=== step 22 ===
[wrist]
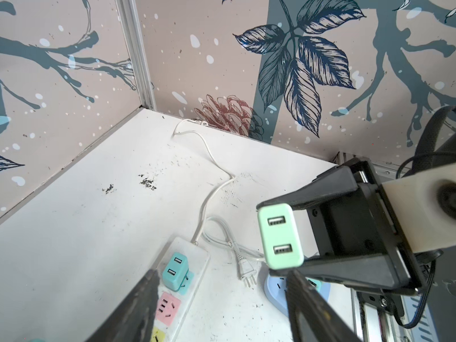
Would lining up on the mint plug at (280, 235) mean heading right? Yes.
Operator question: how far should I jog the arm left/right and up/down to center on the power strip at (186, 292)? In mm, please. 57 mm to the left, then 231 mm down.
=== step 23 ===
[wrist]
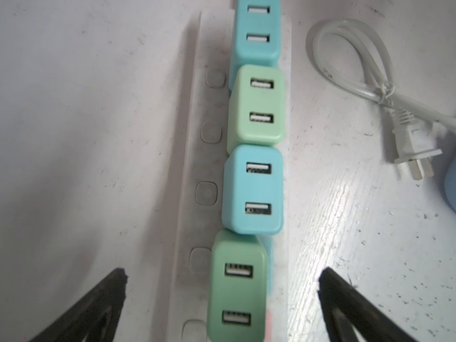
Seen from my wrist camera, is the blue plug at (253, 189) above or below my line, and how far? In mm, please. 38 mm up.
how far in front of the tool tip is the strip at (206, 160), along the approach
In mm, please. Approximately 65 mm.
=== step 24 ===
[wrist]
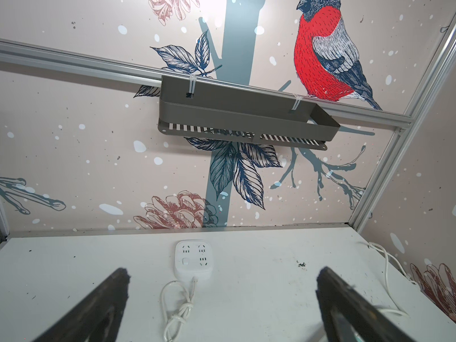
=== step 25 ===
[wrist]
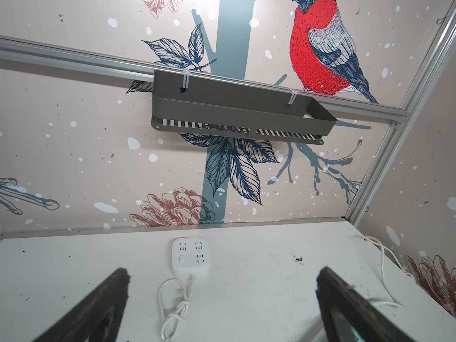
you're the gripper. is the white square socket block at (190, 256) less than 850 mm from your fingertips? Yes.
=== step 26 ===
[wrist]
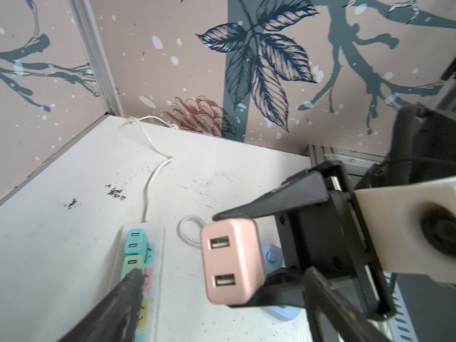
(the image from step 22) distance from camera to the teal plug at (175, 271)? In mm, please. Approximately 298 mm.
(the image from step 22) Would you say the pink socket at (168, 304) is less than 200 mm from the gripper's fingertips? No.
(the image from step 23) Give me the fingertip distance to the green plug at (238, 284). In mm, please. Approximately 13 mm.
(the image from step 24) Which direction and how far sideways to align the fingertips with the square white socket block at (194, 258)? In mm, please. 67 mm to the left.
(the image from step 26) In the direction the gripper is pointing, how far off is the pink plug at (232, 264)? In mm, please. Approximately 10 mm.
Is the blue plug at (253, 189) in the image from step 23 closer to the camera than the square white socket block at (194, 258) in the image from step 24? Yes.
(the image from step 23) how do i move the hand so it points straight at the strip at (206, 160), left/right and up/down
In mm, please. 9 mm to the left, then 29 mm up.
